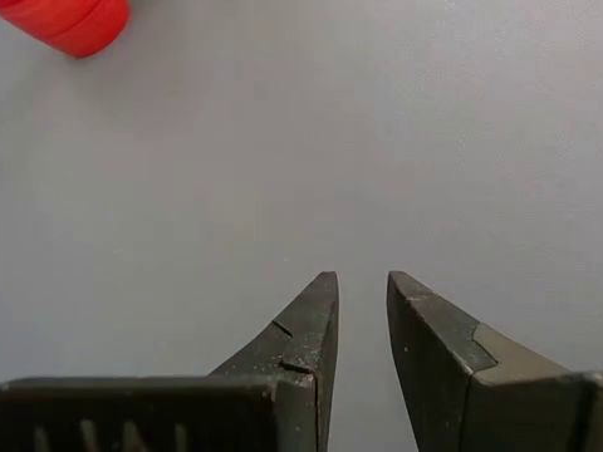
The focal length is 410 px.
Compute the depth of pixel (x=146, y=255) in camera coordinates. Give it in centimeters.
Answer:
23.7 cm.
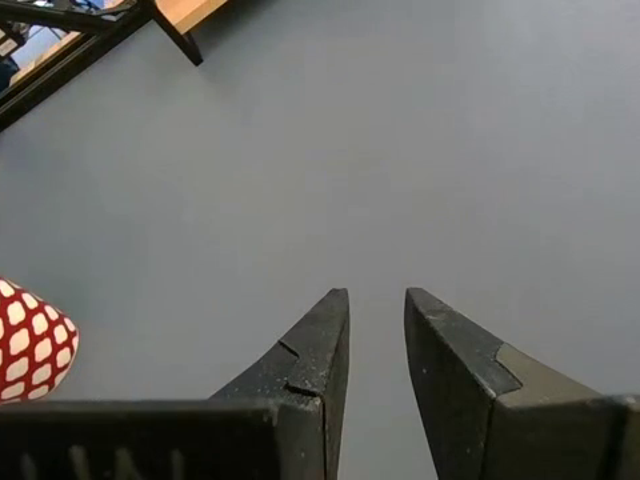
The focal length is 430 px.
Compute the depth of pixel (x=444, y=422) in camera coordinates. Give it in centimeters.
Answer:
7.5 cm.
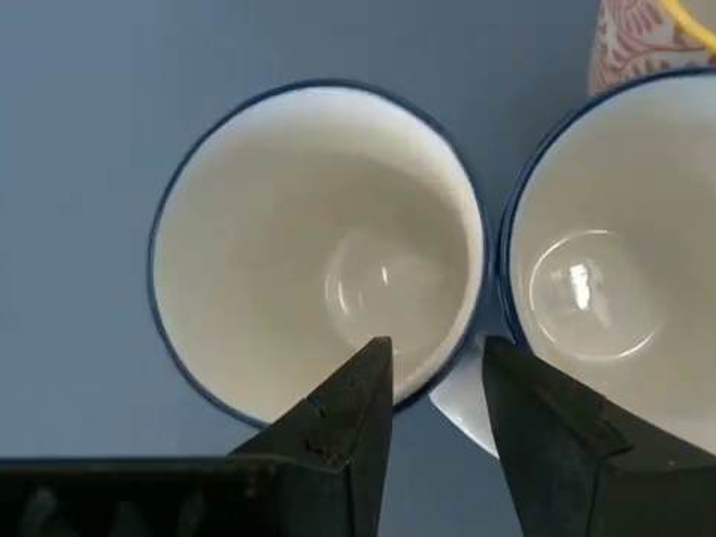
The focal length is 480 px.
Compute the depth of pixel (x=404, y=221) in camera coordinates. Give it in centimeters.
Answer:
16.0 cm.
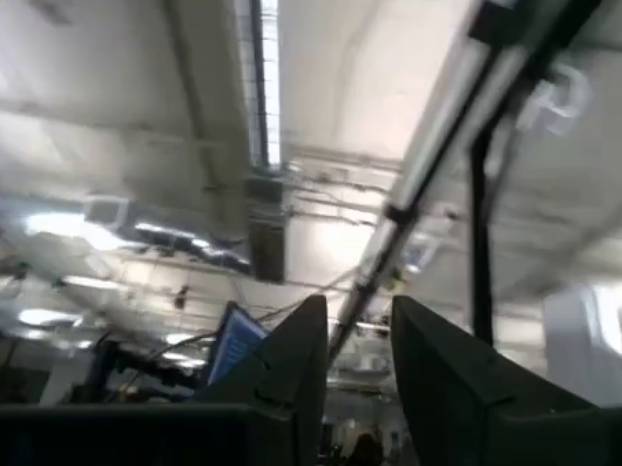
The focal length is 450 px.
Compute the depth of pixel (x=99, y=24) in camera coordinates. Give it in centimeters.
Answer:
227.6 cm.
